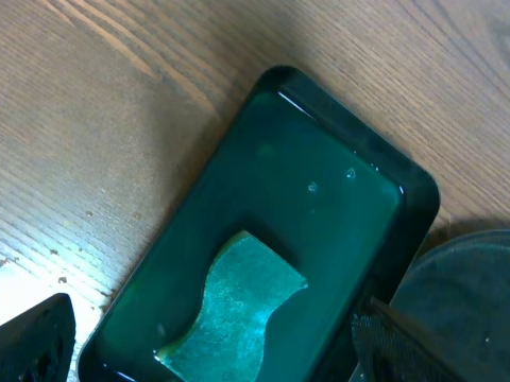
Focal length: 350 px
The along-axis distance from the fingertips to the green sponge works out to 0.132 m.
Measured against the claw, the green sponge lies right.
In this image, the dark green tray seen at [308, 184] sits on the gripper's right.
Looking down the gripper's axis, the fingertips are behind the dark green tray by 0.202 m.
